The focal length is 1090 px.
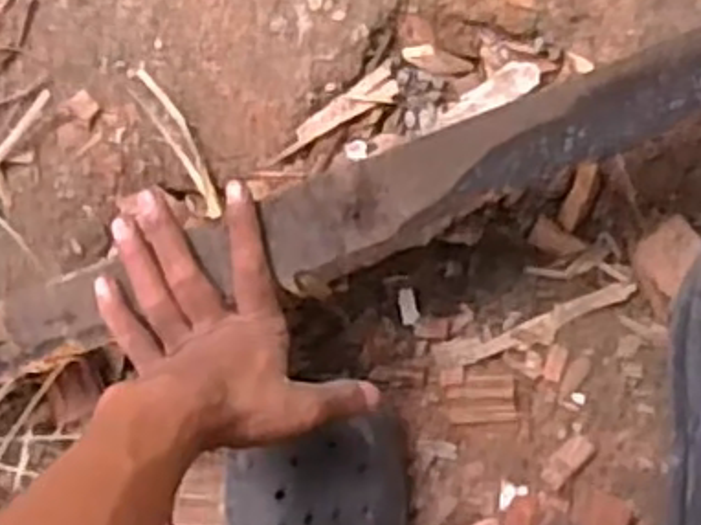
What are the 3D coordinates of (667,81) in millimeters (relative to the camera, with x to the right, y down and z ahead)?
(152, -87, 531)

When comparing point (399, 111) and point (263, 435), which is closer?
point (263, 435)

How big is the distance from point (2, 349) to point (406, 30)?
0.31 metres

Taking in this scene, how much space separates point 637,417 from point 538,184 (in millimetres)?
157

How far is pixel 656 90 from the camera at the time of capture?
1.744 feet

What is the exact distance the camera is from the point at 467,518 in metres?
0.70

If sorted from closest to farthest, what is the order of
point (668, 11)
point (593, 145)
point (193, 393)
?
point (193, 393) → point (593, 145) → point (668, 11)

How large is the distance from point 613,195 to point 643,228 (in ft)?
0.09

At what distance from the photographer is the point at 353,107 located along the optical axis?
675mm

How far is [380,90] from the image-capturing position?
0.67 meters

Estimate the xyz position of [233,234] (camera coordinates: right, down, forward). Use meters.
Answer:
(-0.061, -0.015, 0.570)

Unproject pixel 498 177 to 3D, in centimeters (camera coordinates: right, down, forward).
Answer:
(7.4, -4.3, 55.4)

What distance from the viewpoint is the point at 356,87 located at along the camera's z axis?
0.68 m

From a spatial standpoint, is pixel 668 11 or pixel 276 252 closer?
pixel 276 252

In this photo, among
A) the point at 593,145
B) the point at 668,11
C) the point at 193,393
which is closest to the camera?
the point at 193,393

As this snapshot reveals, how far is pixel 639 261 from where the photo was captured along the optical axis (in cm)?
66.7

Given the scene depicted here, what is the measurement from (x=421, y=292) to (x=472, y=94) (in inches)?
5.05

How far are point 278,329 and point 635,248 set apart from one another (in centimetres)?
23.9

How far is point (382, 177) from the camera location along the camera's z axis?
56.7 centimetres

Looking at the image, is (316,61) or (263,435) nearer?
(263,435)

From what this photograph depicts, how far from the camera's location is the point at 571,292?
0.68 meters

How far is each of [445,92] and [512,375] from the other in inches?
7.16

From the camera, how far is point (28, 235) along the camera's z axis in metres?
0.69
